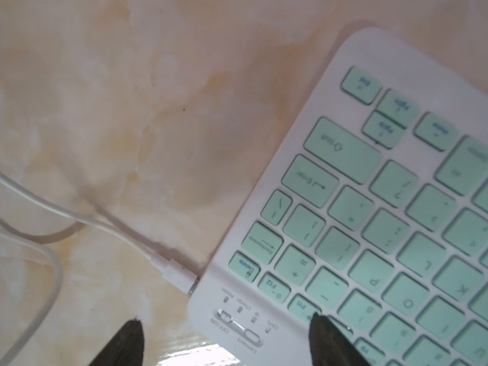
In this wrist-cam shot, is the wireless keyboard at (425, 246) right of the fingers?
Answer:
yes
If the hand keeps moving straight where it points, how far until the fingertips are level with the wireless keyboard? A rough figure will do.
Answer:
1 inch
